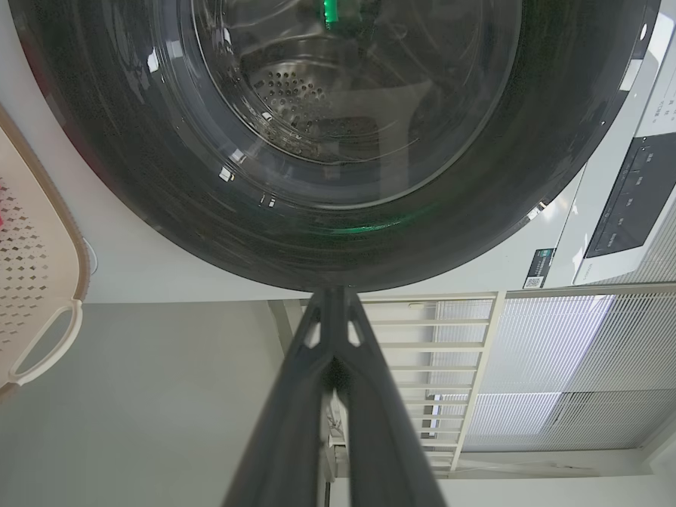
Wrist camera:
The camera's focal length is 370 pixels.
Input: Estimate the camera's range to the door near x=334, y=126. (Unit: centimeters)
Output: 36.4 centimeters
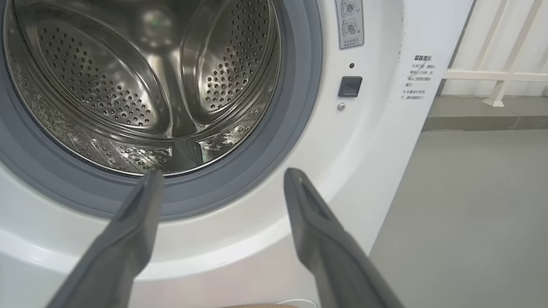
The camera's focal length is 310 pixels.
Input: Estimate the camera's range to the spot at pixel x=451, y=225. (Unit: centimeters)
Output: 91.1 centimeters
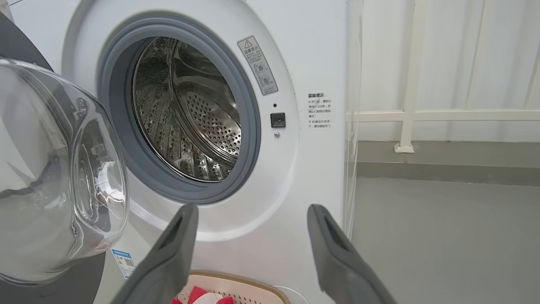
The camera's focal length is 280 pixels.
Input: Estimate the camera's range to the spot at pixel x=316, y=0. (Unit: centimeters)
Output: 33.1 centimeters
